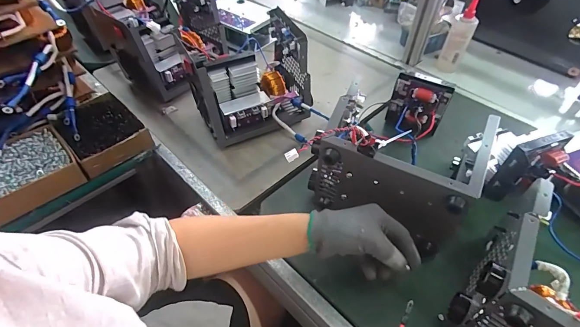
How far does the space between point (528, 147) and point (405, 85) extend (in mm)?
236

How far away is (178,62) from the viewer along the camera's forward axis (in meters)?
0.762

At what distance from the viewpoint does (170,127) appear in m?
0.696

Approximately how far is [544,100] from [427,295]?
762 millimetres

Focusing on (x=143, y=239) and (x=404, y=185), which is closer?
(x=143, y=239)

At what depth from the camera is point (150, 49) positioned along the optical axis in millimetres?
748

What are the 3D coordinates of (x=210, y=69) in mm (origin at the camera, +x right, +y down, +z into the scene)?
(-155, -184, 637)

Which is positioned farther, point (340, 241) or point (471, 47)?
point (471, 47)

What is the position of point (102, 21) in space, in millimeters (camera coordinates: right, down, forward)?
(-369, -280, 642)

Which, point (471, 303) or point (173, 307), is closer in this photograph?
point (471, 303)

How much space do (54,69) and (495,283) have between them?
31.63 inches

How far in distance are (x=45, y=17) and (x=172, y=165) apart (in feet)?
1.170

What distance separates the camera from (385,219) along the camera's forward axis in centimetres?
40.7

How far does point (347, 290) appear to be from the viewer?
0.459 m

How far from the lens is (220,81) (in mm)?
630

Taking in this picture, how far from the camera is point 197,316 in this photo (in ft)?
1.827

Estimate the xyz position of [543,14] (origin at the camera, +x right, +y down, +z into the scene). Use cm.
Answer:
(67.1, -39.5, 86.6)

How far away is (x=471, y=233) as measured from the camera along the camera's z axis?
53.4 cm

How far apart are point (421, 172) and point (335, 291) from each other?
0.205 meters

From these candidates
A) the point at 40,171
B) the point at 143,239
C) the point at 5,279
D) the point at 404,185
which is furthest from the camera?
the point at 40,171

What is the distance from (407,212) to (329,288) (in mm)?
155

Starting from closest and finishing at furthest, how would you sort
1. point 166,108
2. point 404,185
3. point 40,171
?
1. point 404,185
2. point 40,171
3. point 166,108

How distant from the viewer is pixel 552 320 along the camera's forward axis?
298 mm
